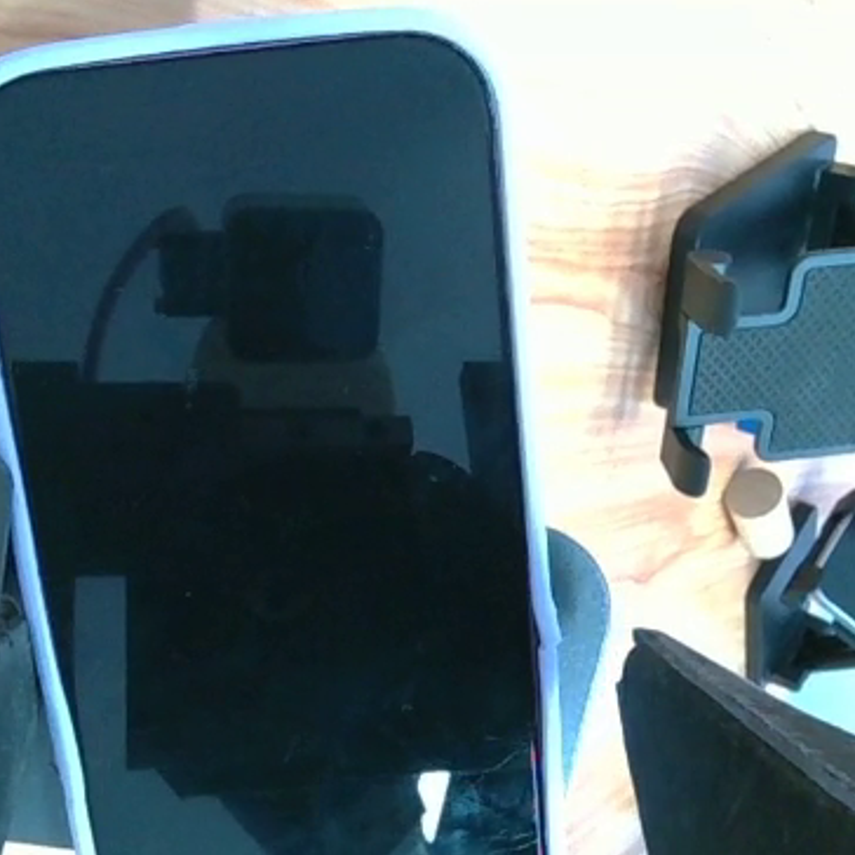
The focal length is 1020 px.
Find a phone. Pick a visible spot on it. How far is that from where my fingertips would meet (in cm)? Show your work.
Where the fingertips would meet: pixel (328, 645), depth ≈ 14.9 cm
Phone: pixel (233, 205), depth ≈ 13.2 cm
Forward = object depth − fingertip depth = 13.2 − 14.9 = -1.7 cm
Right of the fingertips ≈ -1.2 cm
Down from the fingertips ≈ -5.9 cm
Straight-line distance = √(forward² + right² + down²) = √((-1.7)² + (-1.2)² + (-5.9)²) = 6.3 cm
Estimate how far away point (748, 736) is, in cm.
10.5
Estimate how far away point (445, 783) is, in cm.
15.5
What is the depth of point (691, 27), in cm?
27.9
